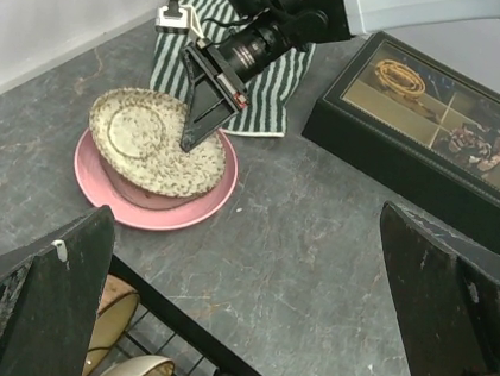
If the goal is to get the plate at (95,185) farther from the photo's vertical midline, should I tap its right or left side?
Answer:
right
Suppose the patterned oval dish at (134,123) and a cup placed at the exact middle of the image trade positions. Which way does the patterned oval dish at (134,123) travel, left or right?
Answer:
right
